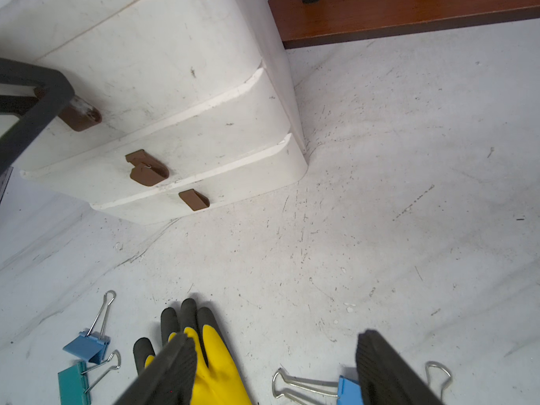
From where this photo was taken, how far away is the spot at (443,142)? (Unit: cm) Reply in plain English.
Roughly 28.7 cm.
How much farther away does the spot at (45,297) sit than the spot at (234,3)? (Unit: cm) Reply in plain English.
26.2 cm.
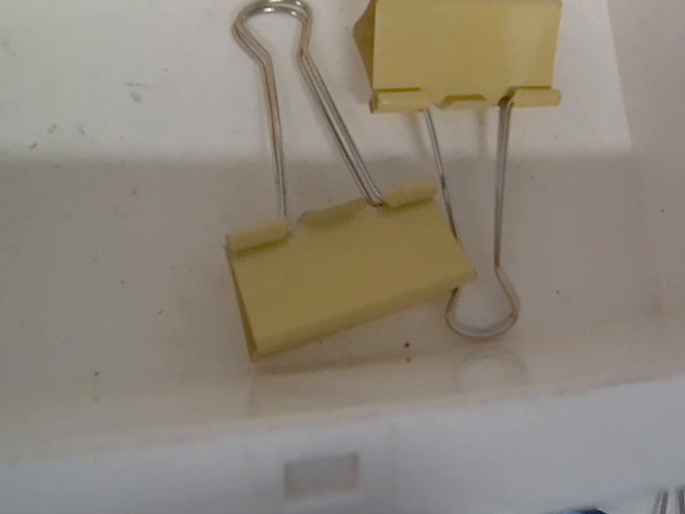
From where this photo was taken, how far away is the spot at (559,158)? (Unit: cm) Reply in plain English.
Roughly 14.9 cm.
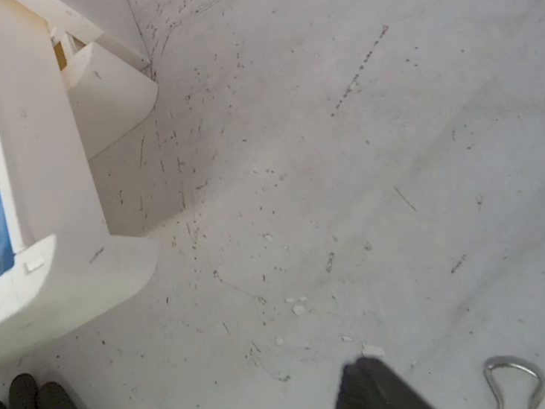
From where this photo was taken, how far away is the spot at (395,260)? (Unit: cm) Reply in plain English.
Roughly 27.9 cm.
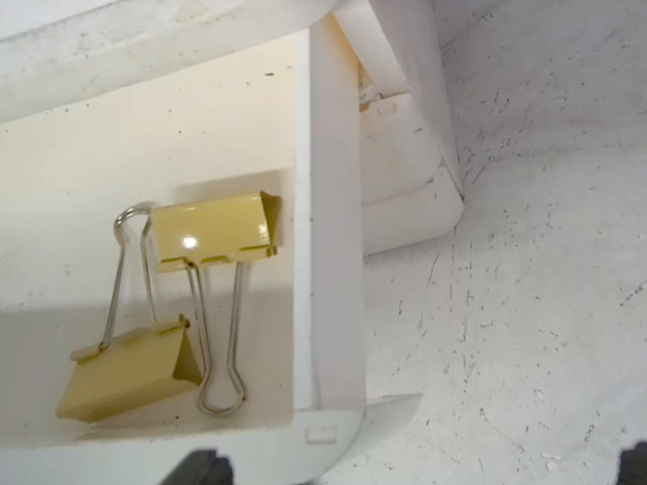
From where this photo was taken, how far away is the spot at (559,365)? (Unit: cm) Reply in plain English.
Roughly 34.1 cm.
